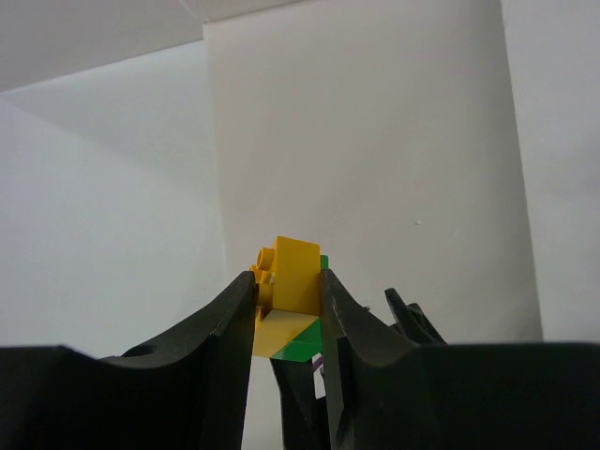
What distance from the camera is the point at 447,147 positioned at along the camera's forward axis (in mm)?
670

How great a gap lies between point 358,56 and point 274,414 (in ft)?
2.316

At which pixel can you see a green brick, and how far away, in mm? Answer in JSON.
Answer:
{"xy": [305, 350], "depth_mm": 159}

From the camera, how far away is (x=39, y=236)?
97.3 centimetres

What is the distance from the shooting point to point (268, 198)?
2.404 ft

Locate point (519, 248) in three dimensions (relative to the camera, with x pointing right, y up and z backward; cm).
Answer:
(38.4, -3.7, -64.7)

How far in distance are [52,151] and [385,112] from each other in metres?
0.859

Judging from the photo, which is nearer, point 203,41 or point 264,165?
point 264,165

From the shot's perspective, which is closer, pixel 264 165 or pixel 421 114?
pixel 421 114

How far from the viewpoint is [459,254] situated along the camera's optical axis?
0.667 meters

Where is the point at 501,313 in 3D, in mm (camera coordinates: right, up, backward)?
(355, -153, -655)

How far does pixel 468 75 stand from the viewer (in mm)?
662

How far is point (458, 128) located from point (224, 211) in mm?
471

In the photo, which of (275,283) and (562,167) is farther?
(562,167)

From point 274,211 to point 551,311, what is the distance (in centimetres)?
48.6

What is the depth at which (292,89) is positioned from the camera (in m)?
0.724

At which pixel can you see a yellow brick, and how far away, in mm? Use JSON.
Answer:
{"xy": [298, 272], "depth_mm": 140}

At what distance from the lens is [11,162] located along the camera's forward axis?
100.1 cm

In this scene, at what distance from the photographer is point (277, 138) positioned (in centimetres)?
73.0
